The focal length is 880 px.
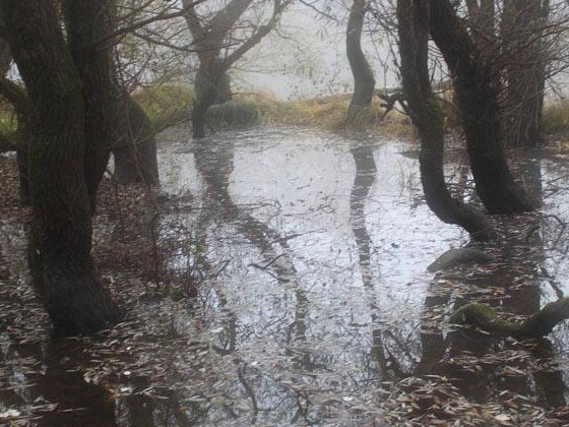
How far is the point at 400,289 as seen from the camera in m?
7.97

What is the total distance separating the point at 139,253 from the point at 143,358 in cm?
293

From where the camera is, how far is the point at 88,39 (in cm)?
727

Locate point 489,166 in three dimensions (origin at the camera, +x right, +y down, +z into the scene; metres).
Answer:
(2.33, -0.54, 9.87)

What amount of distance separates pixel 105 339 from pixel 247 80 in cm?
1882

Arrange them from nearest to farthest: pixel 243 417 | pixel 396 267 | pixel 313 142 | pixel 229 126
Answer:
1. pixel 243 417
2. pixel 396 267
3. pixel 313 142
4. pixel 229 126

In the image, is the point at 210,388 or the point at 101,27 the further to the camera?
the point at 101,27

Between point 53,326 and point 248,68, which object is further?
point 248,68

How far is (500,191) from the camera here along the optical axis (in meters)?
10.1

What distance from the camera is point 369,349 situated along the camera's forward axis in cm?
659

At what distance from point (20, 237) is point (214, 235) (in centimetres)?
242

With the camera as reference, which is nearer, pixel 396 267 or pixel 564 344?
pixel 564 344

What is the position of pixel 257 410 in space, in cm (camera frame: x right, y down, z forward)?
(-18, 128, 570)

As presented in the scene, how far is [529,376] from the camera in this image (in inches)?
228

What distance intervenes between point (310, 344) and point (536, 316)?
175cm

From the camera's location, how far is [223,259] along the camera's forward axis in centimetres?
947

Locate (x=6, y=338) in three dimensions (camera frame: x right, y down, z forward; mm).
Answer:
(-2257, 1023, 7367)

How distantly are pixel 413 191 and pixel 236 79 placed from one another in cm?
1317

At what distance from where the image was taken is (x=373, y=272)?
339 inches

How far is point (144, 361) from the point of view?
6593 millimetres

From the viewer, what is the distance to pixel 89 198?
777 centimetres

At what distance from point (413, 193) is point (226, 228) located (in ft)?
9.73

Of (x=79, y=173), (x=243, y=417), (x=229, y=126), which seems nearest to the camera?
(x=243, y=417)
